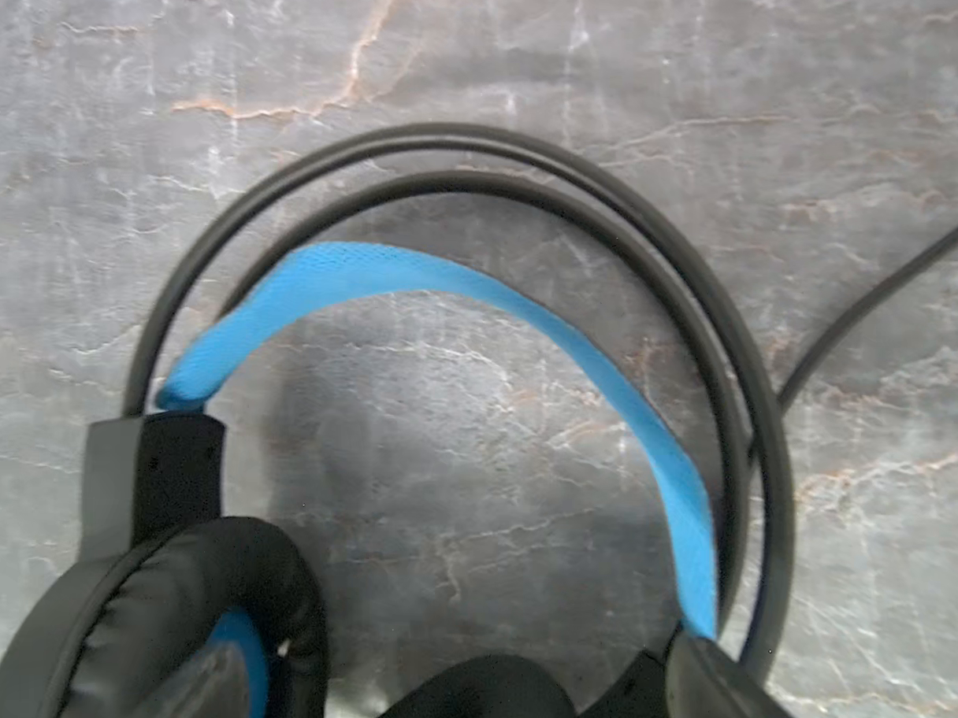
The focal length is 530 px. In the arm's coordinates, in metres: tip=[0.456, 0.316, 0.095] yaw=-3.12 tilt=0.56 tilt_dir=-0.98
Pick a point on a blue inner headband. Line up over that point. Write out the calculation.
Blue inner headband: pixel (328, 273)
Spot straight below the gripper: (530, 530)
Error right in the image ≈ -0.043 m
Error up in the image ≈ 0.072 m
Image right, in the arm's axes = (cos(yaw), sin(yaw)) = (cos(-3.12), sin(-3.12)) = (-1.000, -0.022)
Image up, in the arm's axes = (-sin(yaw), cos(yaw)) = (0.022, -1.000)
Move = error right × image right + error up × image up = -0.043 × (-1.000, -0.022) + 0.072 × (0.022, -1.000) = (0.045, -0.071) m
New position = tip + move = (0.456, 0.316) + (0.045, -0.071) = (0.501, 0.245) m
Distance to move = √(0.045² + (-0.071)²) = 0.084 m
Lined up to begin with (within 0.02 m)? 0.084 ≥ 0.02, so no
